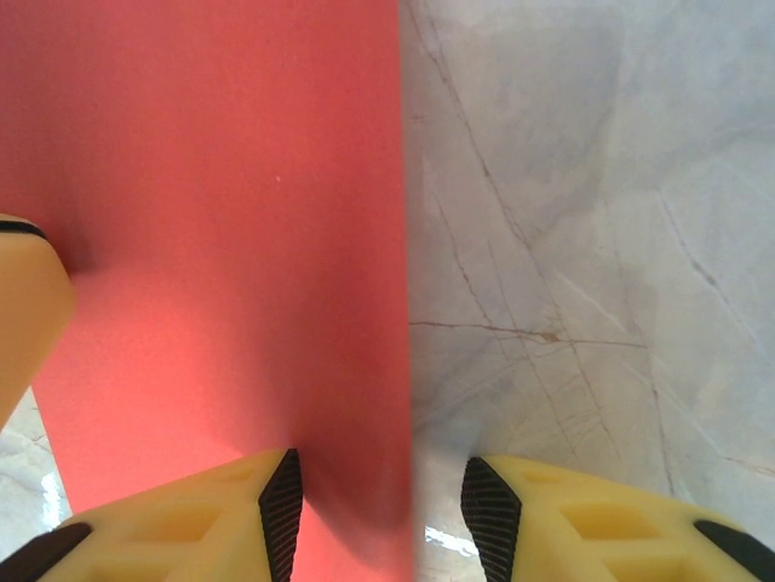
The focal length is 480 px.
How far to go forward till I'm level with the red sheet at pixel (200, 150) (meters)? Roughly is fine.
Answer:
About 0.01 meters.
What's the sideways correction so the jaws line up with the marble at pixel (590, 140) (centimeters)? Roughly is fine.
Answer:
For the marble at pixel (590, 140): 3 centimeters to the right.
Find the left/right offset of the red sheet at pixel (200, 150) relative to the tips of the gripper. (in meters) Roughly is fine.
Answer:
It comes to 0.03 meters to the left.
